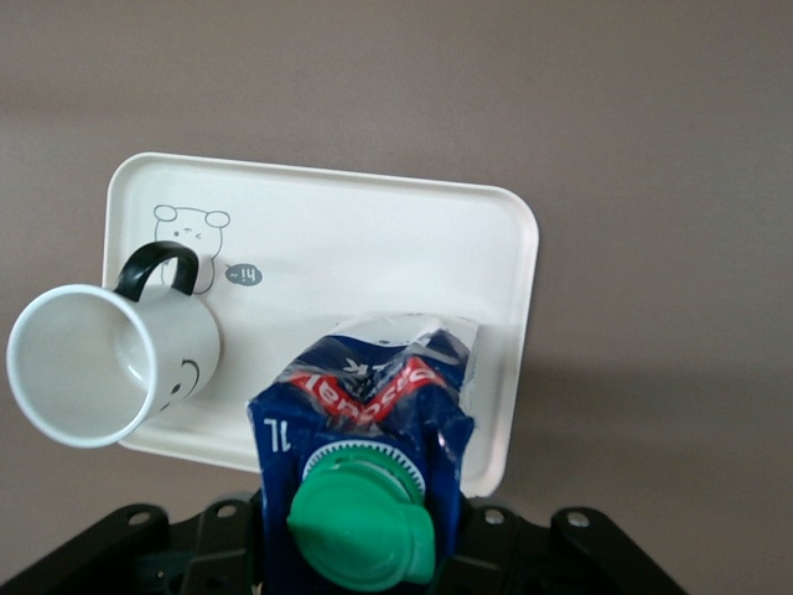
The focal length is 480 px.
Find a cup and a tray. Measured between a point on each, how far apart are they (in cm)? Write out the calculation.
Cup: at (100, 358), depth ≈ 33.3 cm
Tray: at (304, 248), depth ≈ 34.3 cm
Offset in the image plane ≈ 16.1 cm
Depth offset = 34.3 - 33.3 = 1.0 cm
Distance = √(offset in the image plane² + depth offset²) = √(16.1² + 1.0²) = 16.1 cm
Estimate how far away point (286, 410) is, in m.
0.115
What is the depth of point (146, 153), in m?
0.344
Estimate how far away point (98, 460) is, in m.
0.379
